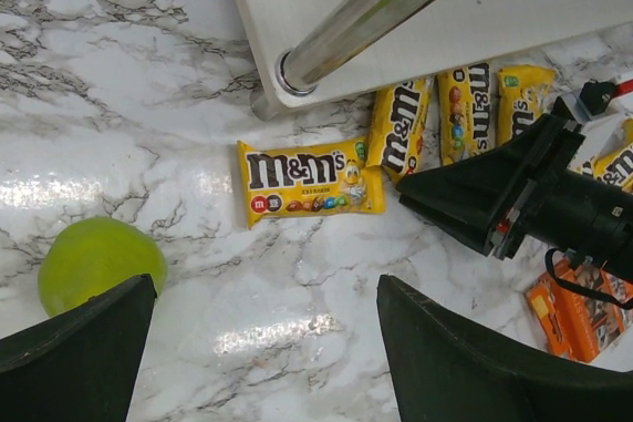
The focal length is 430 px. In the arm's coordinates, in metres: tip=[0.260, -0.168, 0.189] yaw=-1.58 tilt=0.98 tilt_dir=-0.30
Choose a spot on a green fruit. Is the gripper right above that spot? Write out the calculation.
Green fruit: at (97, 253)
Going straight down, the gripper lands at: (178, 268)
Offset right in the image ≈ -0.054 m
Offset up in the image ≈ 0.012 m
Image right, in the arm's axes = (cos(yaw), sin(yaw)) = (cos(-1.58), sin(-1.58)) = (-0.009, -1.000)
Image up, in the arm's axes = (-sin(yaw), cos(yaw)) = (1.000, -0.009)
Move = offset right · image right + offset up · image up = -0.054 · (-0.009, -1.000) + 0.012 · (1.000, -0.009) = (0.012, 0.054) m
Goal = tip + move = (0.260, -0.168) + (0.012, 0.054) = (0.272, -0.114) m
Length of the move = √(0.012² + 0.054²) = 0.055 m
Lined up (within 0.02 m)? 0.055 ≥ 0.02, so no
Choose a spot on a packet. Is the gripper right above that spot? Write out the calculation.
Packet: at (314, 181)
Going straight down, the gripper lands at: (178, 268)
Offset right in the image ≈ 0.095 m
Offset up in the image ≈ 0.065 m
Image right, in the arm's axes = (cos(yaw), sin(yaw)) = (cos(-1.58), sin(-1.58)) = (-0.009, -1.000)
Image up, in the arm's axes = (-sin(yaw), cos(yaw)) = (1.000, -0.009)
Move = offset right · image right + offset up · image up = 0.095 · (-0.009, -1.000) + 0.065 · (1.000, -0.009) = (0.064, -0.096) m
Goal = tip + move = (0.260, -0.168) + (0.064, -0.096) = (0.324, -0.264) m
Length of the move = √(0.064² + (-0.096)²) = 0.115 m
Lined up (within 0.02 m)? 0.115 ≥ 0.02, so no
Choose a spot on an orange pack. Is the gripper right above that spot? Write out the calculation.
Orange pack: at (580, 325)
Going straight down, the gripper lands at: (178, 268)
Offset right in the image ≈ 0.401 m
Offset up in the image ≈ -0.064 m
Image right, in the arm's axes = (cos(yaw), sin(yaw)) = (cos(-1.58), sin(-1.58)) = (-0.009, -1.000)
Image up, in the arm's axes = (-sin(yaw), cos(yaw)) = (1.000, -0.009)
Move = offset right · image right + offset up · image up = 0.401 · (-0.009, -1.000) + (-0.064) · (1.000, -0.009) = (-0.068, -0.400) m
Goal = tip + move = (0.260, -0.168) + (-0.068, -0.400) = (0.192, -0.568) m
Length of the move = √((-0.068)² + (-0.400)²) = 0.406 m
Lined up (within 0.02 m)? 0.406 ≥ 0.02, so no
